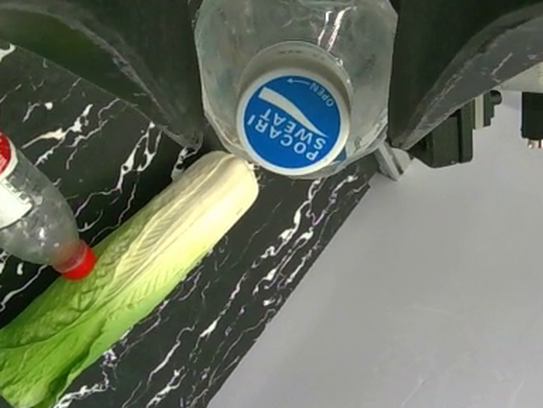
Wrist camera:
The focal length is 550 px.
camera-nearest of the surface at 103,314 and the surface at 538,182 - the surface at 103,314
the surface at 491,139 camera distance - 83.6 cm
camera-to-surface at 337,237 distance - 86.3 cm
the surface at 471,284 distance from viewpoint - 75.3 cm
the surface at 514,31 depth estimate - 7.3 cm
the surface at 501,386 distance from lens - 68.4 cm
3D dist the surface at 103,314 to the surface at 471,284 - 50.2 cm
